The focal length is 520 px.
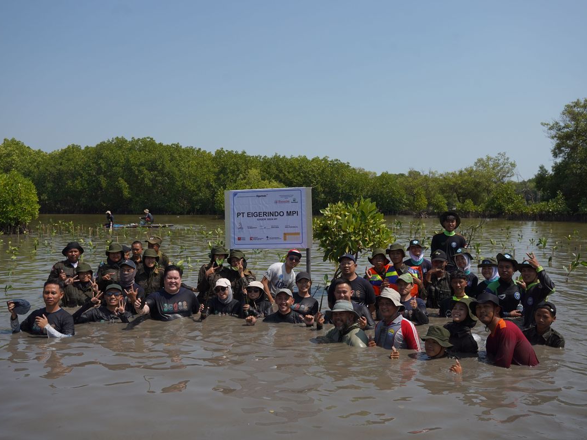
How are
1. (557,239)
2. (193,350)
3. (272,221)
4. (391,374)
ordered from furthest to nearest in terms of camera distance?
1. (557,239)
2. (272,221)
3. (193,350)
4. (391,374)

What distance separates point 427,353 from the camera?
6517 millimetres

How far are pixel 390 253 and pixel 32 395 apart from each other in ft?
19.8

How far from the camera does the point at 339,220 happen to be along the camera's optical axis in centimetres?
1190

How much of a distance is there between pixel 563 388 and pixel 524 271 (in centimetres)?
239

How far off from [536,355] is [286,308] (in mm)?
3698

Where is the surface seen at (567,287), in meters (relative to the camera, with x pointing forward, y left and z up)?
(12.80, -6.73, -1.66)

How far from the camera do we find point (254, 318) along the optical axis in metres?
8.53

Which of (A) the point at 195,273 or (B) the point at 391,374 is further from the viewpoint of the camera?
(A) the point at 195,273

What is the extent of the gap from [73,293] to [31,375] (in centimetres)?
401

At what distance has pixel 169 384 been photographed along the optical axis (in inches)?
231

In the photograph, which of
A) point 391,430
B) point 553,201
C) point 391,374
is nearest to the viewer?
point 391,430

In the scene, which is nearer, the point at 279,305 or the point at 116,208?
the point at 279,305

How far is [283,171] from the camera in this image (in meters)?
76.9

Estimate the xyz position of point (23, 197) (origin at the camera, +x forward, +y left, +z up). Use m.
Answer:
(28.90, 15.11, 1.28)

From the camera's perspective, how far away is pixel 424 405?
521 cm

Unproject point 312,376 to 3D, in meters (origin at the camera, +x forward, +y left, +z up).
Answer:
(6.10, -0.22, -1.84)

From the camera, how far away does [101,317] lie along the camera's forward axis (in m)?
8.72

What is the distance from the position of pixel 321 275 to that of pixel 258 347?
752 centimetres

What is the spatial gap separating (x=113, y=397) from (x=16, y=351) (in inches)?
99.6

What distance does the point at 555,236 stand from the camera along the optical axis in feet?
98.0

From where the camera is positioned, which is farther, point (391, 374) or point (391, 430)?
point (391, 374)

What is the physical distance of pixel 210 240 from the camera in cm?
2603
